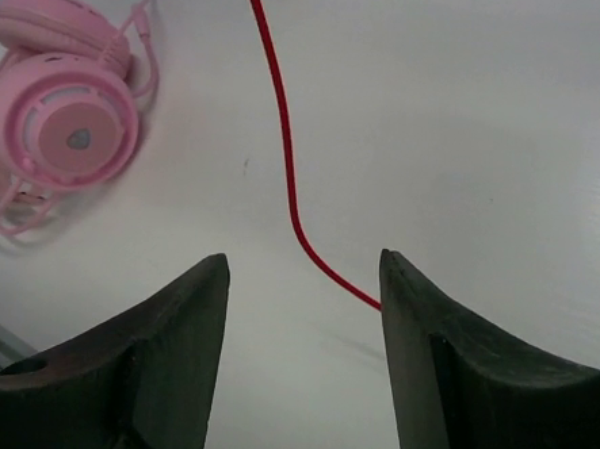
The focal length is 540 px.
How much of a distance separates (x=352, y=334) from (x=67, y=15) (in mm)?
303

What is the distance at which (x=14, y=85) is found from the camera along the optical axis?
357 millimetres

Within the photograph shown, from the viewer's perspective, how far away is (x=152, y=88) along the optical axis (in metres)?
0.440

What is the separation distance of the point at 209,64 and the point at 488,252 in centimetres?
25.9

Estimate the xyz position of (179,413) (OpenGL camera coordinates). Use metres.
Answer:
(-0.022, -0.034, -0.100)

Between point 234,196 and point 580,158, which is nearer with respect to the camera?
point 580,158

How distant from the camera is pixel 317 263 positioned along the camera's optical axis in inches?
12.84

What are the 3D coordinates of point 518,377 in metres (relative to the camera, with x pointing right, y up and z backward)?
(0.026, -0.019, -0.064)

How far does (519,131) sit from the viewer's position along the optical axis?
282mm

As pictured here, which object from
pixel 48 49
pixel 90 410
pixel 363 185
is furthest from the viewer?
pixel 48 49

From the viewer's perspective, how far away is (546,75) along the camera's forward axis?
0.282 m

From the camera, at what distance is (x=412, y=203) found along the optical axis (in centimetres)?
30.4

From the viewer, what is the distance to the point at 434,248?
0.292 m

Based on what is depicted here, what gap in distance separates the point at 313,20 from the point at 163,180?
0.163 meters

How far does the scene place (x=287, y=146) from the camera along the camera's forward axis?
357 millimetres

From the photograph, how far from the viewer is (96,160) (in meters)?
0.401

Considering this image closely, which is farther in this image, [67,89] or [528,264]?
[67,89]

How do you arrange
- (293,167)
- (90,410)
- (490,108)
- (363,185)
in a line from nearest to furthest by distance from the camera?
1. (90,410)
2. (490,108)
3. (363,185)
4. (293,167)

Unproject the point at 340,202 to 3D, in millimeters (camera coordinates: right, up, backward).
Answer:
(25, 14, -328)

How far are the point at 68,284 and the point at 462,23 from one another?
1.152 feet

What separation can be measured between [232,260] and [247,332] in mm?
49

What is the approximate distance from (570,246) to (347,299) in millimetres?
123

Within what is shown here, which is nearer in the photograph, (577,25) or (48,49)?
(577,25)
